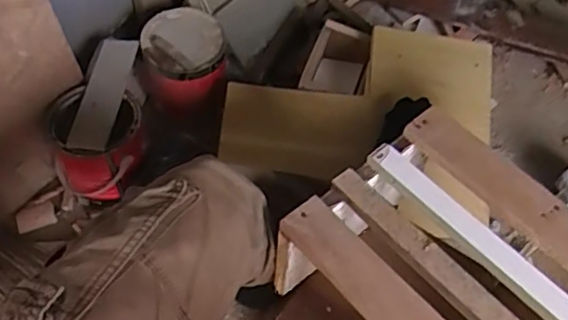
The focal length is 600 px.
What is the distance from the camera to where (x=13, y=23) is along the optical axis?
877mm

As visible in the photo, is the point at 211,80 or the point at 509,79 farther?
the point at 509,79

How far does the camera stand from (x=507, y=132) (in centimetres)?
120.1

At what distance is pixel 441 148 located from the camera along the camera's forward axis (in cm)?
68.0

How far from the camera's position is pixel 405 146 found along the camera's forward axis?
704mm

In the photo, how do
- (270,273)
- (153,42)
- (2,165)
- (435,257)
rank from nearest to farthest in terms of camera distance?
(435,257) → (270,273) → (2,165) → (153,42)

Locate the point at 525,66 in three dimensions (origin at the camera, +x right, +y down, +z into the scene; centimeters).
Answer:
(51.8, -19.9, 128.0)

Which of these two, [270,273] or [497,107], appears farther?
[497,107]

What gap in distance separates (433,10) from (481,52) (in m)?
0.24

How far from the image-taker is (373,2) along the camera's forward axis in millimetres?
1373

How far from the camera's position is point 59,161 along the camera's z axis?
1.02m

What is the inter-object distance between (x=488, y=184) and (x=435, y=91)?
1.490ft

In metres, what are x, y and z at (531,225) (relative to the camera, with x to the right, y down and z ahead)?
(0.261, 0.069, 0.630)

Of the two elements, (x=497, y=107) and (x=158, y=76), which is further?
(x=497, y=107)

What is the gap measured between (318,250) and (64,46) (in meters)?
0.61

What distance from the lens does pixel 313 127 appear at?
1037 millimetres

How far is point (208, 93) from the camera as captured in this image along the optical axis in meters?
1.10

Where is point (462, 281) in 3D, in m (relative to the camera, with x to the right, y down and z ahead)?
(0.176, 0.119, 0.587)

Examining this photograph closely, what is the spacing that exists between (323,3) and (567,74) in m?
0.55

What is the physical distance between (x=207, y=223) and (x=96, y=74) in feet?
1.84

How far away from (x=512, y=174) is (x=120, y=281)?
0.42m

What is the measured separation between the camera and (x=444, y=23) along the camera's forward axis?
4.275 feet

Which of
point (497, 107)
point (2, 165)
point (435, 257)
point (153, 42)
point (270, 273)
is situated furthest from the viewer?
point (497, 107)
